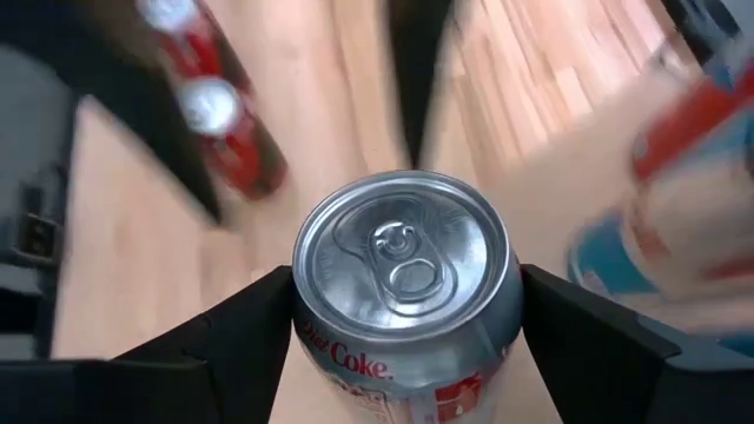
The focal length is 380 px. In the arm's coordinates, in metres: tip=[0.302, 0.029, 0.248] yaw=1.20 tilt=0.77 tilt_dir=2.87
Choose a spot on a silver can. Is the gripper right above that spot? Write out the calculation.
Silver can: pixel (407, 283)
Spot straight below the gripper: (410, 279)
Offset right in the picture ≈ 0.000 m
Offset up in the picture ≈ -0.005 m
Picture right, in the arm's axes = (cos(yaw), sin(yaw)) = (cos(1.20), sin(1.20)) = (0.362, 0.932)
Picture up, in the arm's axes = (-sin(yaw), cos(yaw)) = (-0.932, 0.362)
Move = offset right × picture right + offset up × picture up = 0.000 × (0.362, 0.932) + (-0.005) × (-0.932, 0.362) = (0.005, -0.002) m
Goal = tip + move = (0.302, 0.029) + (0.005, -0.002) = (0.307, 0.027) m
Distance to move = √(0.005² + (-0.002)²) = 0.005 m
Lined up (within 0.02 m)? 0.005 < 0.02, so yes
